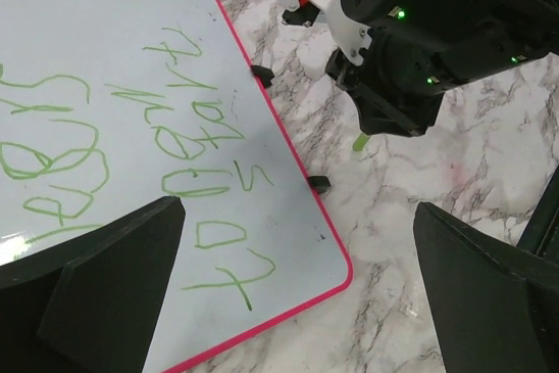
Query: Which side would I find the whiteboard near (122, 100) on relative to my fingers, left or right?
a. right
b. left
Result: b. left
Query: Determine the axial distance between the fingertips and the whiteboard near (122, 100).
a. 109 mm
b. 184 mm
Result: b. 184 mm
